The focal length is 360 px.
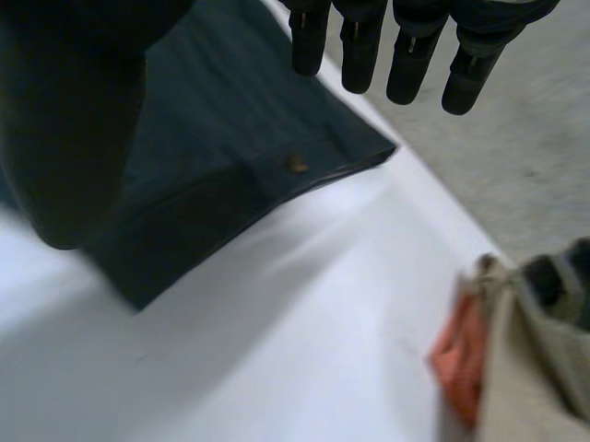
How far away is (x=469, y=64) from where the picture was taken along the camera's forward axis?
10.8 centimetres

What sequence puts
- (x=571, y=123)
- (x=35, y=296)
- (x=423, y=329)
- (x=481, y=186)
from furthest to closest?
1. (x=481, y=186)
2. (x=571, y=123)
3. (x=423, y=329)
4. (x=35, y=296)

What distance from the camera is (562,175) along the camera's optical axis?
51.5 cm

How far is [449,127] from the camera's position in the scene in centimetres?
57.6

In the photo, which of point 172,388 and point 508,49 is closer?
point 172,388

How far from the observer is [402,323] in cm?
29.1

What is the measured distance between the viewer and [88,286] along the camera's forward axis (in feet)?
0.54

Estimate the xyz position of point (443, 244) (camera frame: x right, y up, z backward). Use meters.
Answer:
(0.186, -0.032, -0.444)

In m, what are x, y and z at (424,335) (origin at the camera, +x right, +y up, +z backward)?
(0.109, -0.097, -0.298)

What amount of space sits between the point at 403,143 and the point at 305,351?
47.8 centimetres

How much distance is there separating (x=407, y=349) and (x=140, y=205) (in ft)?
0.71

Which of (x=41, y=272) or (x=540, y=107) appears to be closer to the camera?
(x=41, y=272)

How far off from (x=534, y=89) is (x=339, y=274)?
0.44m

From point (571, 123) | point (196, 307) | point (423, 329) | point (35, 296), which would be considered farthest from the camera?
point (571, 123)

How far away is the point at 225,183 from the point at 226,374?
12.8cm

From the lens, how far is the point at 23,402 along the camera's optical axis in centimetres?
12.7

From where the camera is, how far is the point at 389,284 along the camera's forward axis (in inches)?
12.29

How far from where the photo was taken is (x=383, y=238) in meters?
0.36

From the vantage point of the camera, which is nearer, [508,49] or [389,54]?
[508,49]

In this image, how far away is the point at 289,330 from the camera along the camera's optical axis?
218 millimetres

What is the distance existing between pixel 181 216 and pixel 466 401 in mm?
232

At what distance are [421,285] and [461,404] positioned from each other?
0.11 meters

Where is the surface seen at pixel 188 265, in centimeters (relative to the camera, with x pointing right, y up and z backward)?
(-5.7, -2.6, -20.1)
